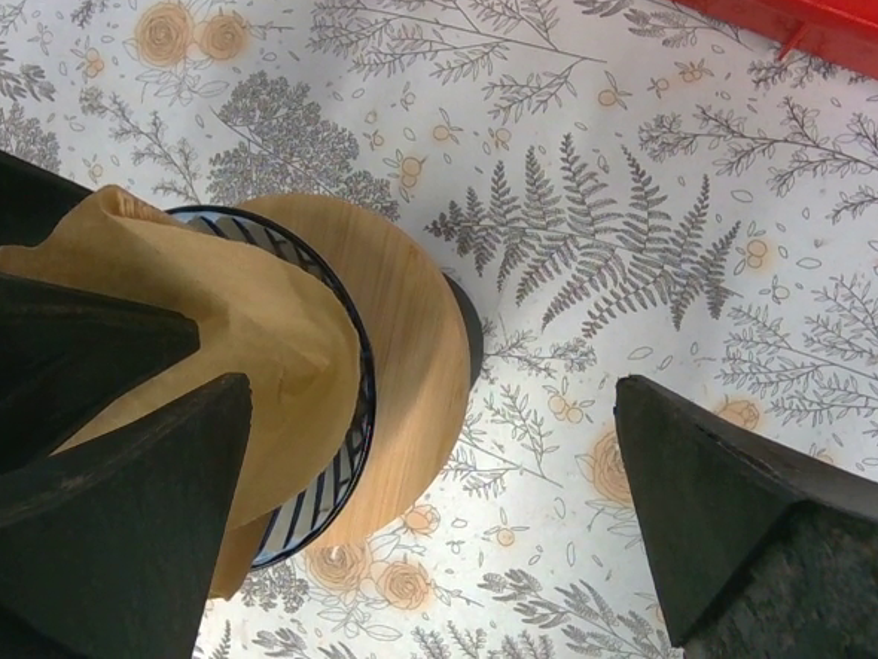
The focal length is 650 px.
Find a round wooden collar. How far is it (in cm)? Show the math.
Pixel: (387, 271)
Opposite edges: (336, 200), (408, 507)
Size in the image = sqrt((408 - 336)**2 + (507 - 200)**2) = 315 px
True size ~ 10.2 cm
Depth = focal length * true size / size in the image = 650 * 10.2 / 315 = 21.0 cm
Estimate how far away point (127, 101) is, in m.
0.393
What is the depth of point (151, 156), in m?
0.390
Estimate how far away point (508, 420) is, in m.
0.342
